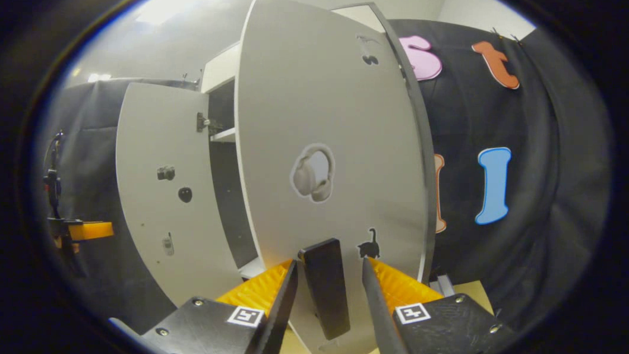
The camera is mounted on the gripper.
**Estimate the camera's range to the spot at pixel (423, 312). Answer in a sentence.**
From the lens, the spot at pixel (423, 312) is about 2.2 inches away.

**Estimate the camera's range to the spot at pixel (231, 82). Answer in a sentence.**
From the lens, the spot at pixel (231, 82) is about 18.2 inches away.

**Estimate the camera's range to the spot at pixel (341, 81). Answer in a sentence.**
From the lens, the spot at pixel (341, 81) is about 7.2 inches away.

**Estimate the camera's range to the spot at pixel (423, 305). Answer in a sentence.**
From the lens, the spot at pixel (423, 305) is about 2.4 inches away.

